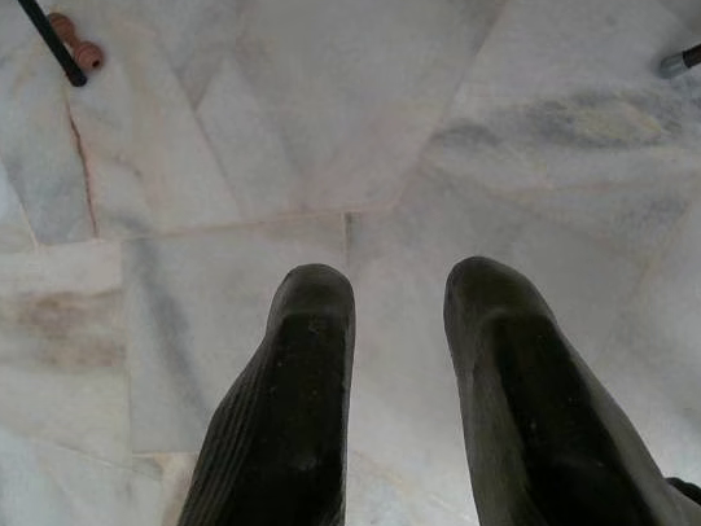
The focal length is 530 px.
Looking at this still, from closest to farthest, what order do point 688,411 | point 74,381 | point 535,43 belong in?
point 688,411 < point 535,43 < point 74,381

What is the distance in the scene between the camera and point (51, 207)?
2.613 feet

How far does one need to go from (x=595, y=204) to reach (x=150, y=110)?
622mm

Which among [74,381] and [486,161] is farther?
[74,381]

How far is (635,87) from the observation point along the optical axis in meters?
0.63

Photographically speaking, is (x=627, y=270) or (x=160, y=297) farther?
(x=160, y=297)

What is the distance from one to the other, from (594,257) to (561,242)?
41mm

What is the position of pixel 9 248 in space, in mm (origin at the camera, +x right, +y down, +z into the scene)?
(-519, -23, 809)

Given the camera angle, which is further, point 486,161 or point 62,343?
point 62,343

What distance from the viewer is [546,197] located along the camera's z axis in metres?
0.64

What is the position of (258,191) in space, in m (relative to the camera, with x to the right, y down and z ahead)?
(-0.125, -0.098, 0.720)

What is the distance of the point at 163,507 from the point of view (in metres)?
0.71

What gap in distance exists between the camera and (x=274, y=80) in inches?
28.85

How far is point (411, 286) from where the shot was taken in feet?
2.19

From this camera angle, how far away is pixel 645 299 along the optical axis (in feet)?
2.00

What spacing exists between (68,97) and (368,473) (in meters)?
0.70

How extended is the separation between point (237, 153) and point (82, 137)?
25.6 centimetres

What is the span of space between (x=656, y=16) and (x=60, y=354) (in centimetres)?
91.9

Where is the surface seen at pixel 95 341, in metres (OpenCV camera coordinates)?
(-0.363, 0.111, 0.756)

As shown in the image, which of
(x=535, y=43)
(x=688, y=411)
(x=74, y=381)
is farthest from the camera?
(x=74, y=381)

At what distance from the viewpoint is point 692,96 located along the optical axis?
0.62m

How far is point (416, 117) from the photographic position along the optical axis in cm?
68.6

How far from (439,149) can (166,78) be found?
0.41 metres
